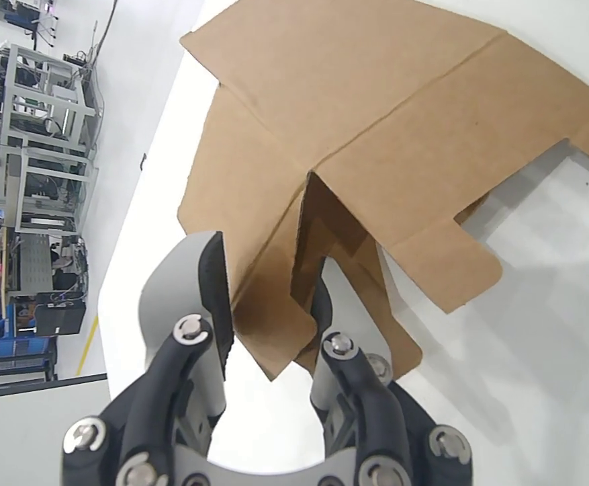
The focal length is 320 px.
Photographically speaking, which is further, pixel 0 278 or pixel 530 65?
pixel 0 278

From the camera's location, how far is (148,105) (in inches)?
86.62

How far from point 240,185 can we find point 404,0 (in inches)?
4.25

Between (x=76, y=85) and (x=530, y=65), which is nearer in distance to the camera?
(x=530, y=65)

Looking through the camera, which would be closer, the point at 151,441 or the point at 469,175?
the point at 151,441

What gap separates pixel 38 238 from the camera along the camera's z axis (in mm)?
3655

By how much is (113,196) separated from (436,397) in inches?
122.44

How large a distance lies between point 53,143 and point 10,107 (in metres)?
0.53

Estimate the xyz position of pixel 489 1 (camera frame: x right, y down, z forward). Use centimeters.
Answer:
(7.3, -9.1, 12.6)

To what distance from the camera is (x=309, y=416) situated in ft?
0.55

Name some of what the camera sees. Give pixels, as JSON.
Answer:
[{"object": "carton", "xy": [382, 109]}]

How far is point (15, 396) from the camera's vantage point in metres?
0.48

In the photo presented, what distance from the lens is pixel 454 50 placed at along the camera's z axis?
0.12 meters

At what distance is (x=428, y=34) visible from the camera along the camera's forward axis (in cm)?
13.2

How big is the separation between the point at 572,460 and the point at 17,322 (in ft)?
18.04

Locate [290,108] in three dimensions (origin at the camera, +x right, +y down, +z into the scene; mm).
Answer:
(-2, -56, 139)

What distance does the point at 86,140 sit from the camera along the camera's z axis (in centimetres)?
342.2

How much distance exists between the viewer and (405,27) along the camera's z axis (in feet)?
0.45
